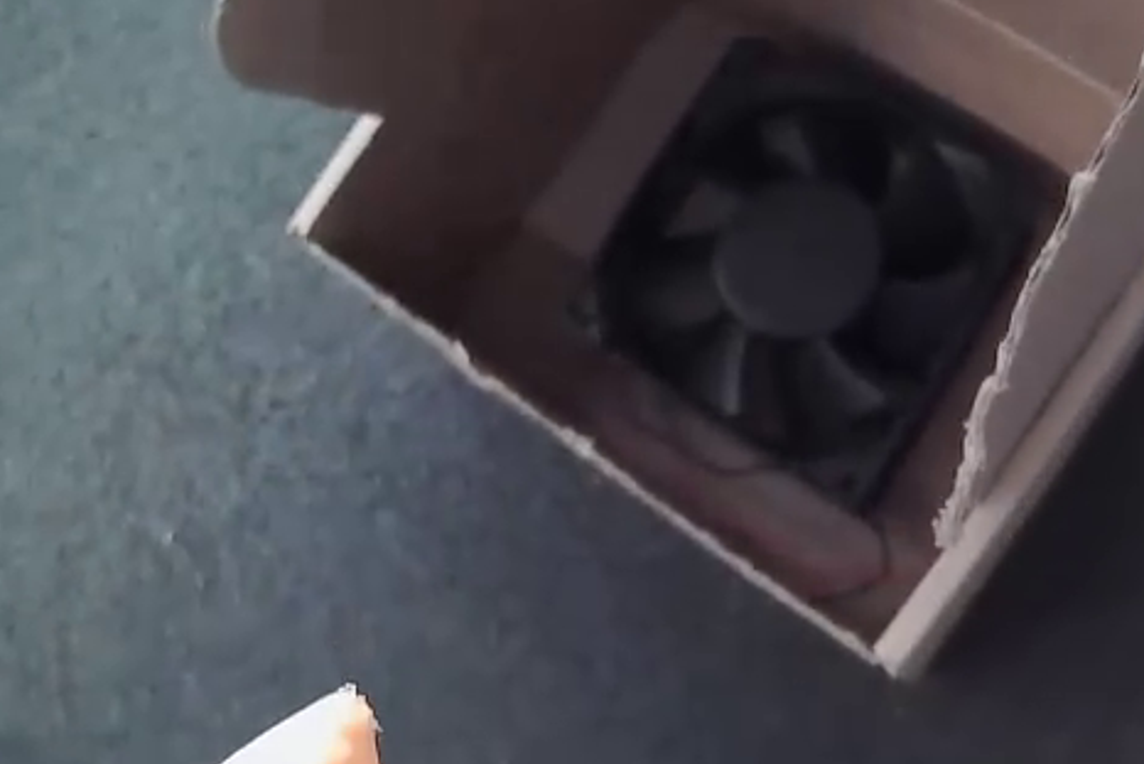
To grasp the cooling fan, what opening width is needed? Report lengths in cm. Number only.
9.4
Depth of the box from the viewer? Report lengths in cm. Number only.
32.3
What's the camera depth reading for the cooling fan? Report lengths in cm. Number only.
33.5
